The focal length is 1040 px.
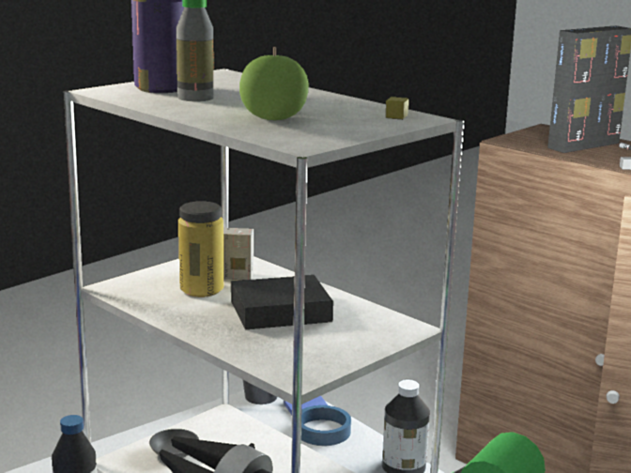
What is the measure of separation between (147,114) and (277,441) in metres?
0.63

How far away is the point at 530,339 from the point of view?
2.57 m

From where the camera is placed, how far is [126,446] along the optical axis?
1645 millimetres

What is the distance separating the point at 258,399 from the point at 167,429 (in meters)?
0.20

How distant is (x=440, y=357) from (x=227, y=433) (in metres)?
0.45

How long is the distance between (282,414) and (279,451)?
14.3 cm

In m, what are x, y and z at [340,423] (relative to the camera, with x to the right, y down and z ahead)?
(0.042, 0.314, 1.749)

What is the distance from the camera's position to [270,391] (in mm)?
1241

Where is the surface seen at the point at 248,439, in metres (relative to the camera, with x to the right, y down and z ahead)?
(-0.108, 0.326, 1.672)

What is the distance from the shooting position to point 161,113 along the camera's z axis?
1299 millimetres

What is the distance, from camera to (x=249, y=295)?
55.59 inches

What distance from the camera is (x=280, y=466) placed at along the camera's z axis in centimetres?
159.8

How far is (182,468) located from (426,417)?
1.776ft

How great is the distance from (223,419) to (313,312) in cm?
41.7

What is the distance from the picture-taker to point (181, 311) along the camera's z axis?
143.6cm

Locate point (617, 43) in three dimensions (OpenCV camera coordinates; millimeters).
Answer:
(713, -456, 2456)

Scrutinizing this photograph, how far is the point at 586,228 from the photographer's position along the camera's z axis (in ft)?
7.86

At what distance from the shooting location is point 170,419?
1.75 metres
